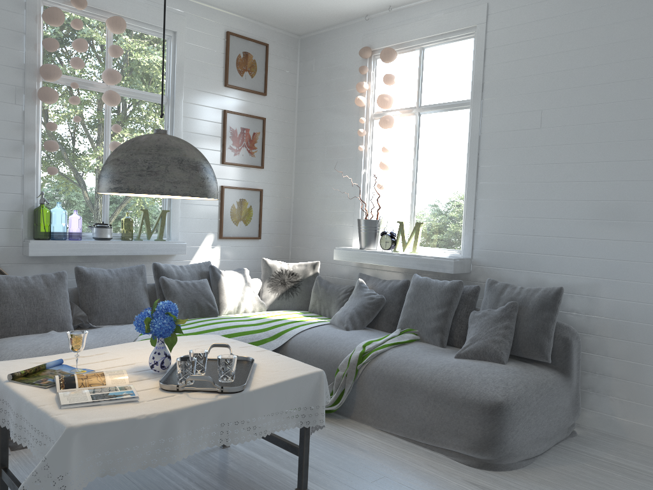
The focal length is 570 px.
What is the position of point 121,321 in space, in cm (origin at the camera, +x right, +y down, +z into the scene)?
(-176, 56, 484)

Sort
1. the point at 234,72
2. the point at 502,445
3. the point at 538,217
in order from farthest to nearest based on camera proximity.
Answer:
1. the point at 234,72
2. the point at 538,217
3. the point at 502,445

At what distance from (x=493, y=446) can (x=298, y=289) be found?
9.71 feet

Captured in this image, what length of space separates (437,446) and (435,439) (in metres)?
0.06

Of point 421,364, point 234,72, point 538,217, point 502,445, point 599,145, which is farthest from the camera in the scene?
point 234,72

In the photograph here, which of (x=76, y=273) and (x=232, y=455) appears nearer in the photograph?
(x=232, y=455)

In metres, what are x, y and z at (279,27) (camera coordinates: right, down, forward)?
(-0.54, -2.61, 6.48)

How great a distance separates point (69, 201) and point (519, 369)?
161 inches

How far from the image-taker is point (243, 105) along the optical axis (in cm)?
629

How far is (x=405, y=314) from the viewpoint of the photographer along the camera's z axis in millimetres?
4837

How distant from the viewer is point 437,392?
12.4ft

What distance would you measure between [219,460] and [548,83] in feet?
12.5

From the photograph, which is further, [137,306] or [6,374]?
[137,306]

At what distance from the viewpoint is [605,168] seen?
4.31 metres

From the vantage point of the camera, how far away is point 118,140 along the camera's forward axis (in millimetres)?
5402

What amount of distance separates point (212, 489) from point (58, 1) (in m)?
4.25

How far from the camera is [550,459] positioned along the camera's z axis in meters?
3.74

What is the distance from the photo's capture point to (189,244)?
595cm

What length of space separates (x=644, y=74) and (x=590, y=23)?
61 cm

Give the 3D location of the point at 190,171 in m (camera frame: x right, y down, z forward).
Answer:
(-0.63, -0.39, 2.64)

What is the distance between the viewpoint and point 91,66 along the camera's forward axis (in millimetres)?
5173

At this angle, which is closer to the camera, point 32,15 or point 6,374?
point 6,374

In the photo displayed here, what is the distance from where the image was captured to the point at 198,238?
6022 mm
